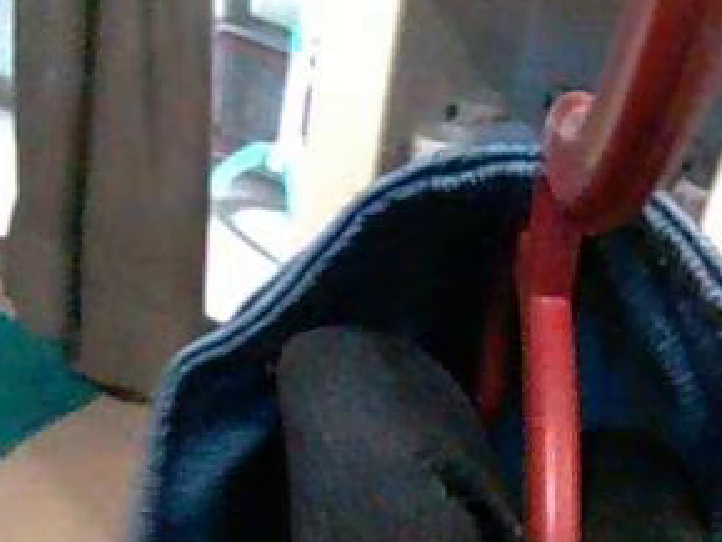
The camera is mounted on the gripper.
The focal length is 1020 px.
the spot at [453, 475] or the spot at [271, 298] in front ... the spot at [453, 475]
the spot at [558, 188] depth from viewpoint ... 7.3 cm
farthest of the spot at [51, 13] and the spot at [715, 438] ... the spot at [51, 13]
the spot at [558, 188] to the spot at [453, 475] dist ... 2.2 cm
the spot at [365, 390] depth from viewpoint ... 8.5 cm
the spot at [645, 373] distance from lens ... 9.3 cm
